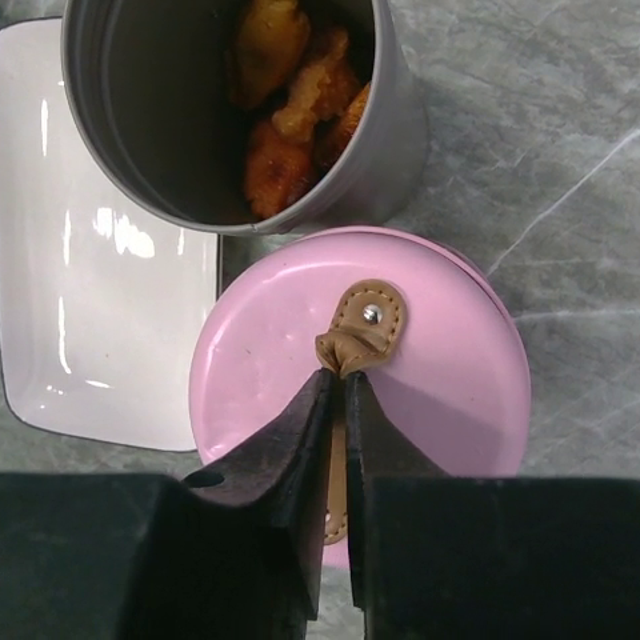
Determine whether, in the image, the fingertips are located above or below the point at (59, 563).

Above.

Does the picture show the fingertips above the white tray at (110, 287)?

No.

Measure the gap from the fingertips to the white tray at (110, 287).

About 9.7 inches.

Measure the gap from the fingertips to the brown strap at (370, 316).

About 0.8 inches.

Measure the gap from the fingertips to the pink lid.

About 1.3 inches.

